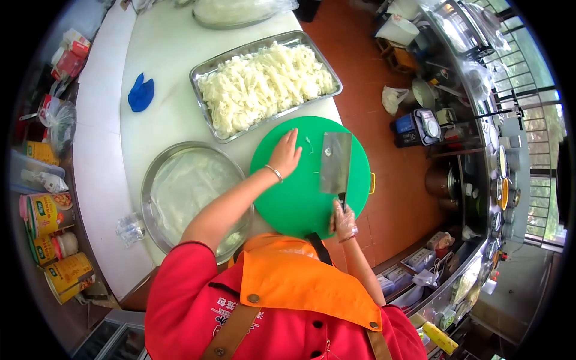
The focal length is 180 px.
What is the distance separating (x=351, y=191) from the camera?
57.3cm

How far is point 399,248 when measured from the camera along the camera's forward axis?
1.500 metres

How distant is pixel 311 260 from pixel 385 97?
1.726 m

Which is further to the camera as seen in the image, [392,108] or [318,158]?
[392,108]

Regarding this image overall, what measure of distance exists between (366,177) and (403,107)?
1.349m

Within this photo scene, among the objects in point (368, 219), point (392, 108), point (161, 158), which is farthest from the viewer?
point (368, 219)

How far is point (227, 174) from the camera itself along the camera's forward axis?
0.595 m

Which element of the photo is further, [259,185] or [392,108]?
[392,108]

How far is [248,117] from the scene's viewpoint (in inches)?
21.99

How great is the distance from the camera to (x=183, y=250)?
25.8cm

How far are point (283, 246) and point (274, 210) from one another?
162 mm

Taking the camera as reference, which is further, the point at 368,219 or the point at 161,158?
the point at 368,219

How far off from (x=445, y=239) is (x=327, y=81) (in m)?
1.799

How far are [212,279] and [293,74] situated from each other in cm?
63.4

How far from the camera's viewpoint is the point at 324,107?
64.3 centimetres

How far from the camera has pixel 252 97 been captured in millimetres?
539

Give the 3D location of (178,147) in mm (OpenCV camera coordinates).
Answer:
(-396, -123, 561)

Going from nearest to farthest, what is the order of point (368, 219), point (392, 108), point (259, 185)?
point (259, 185) → point (392, 108) → point (368, 219)

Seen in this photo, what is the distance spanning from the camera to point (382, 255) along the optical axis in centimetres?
147.4

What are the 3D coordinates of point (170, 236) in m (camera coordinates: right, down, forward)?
(-0.436, 0.198, 0.551)

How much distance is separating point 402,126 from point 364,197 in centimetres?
112.7

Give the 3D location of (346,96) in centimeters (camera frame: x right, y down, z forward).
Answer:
(59.0, -89.7, 172.6)

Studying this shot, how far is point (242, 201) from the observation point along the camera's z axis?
40.5 centimetres
